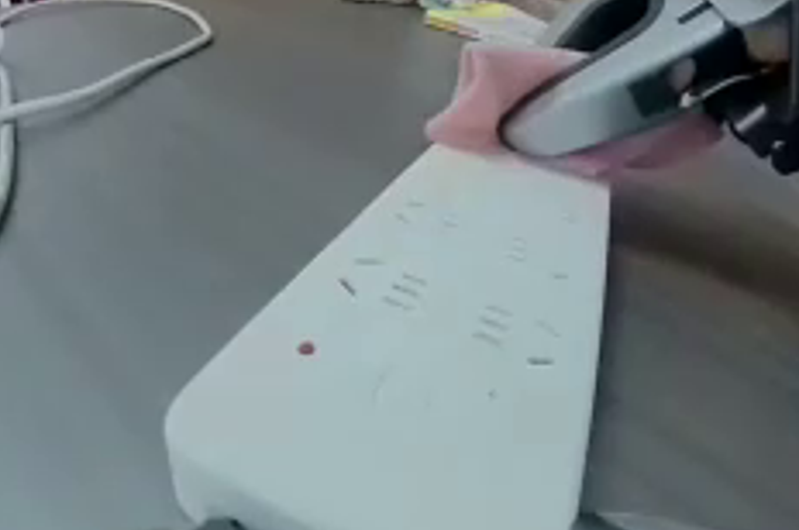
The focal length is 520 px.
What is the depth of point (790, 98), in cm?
17.4
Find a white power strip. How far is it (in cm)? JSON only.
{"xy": [421, 376], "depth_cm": 11.9}
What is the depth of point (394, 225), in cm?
17.0
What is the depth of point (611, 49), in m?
0.198
